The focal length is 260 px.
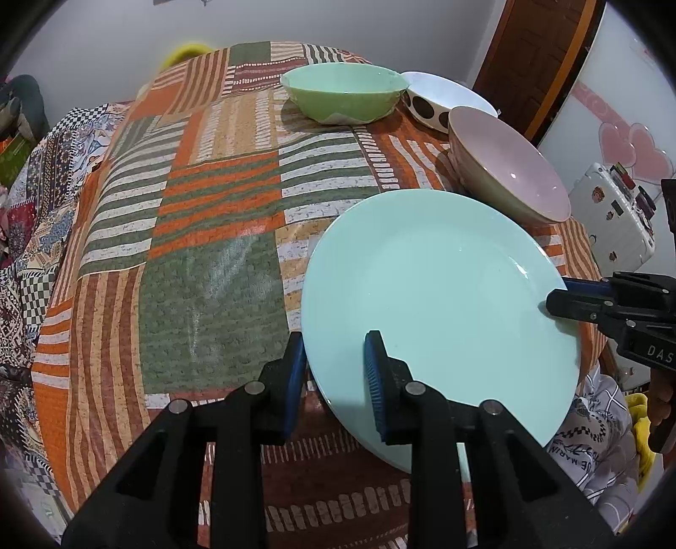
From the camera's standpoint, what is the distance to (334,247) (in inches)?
5.55

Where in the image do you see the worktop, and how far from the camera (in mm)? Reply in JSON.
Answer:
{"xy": [211, 211], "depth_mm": 189}

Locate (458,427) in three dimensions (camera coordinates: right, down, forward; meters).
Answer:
(0.037, 0.048, 0.064)

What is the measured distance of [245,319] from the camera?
0.499 feet

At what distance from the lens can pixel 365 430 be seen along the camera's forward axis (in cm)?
9.2

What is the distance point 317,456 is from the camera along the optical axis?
0.355ft

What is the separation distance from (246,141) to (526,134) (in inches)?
53.97

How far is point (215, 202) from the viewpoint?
0.20 meters

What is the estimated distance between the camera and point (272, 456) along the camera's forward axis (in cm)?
10.7

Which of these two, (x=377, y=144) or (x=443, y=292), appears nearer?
(x=443, y=292)

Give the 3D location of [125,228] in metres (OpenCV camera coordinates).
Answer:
(-0.198, -0.041, 0.178)

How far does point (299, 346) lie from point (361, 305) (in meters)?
0.04

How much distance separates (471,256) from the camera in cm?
16.0

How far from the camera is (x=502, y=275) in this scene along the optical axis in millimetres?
155

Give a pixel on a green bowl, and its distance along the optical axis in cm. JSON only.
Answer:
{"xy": [342, 97], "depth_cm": 20.2}

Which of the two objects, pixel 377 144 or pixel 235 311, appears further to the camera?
pixel 377 144

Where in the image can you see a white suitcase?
(613, 220)

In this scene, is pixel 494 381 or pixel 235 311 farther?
pixel 235 311

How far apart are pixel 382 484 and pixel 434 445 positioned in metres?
0.08

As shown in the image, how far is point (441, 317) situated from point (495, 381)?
0.169 feet
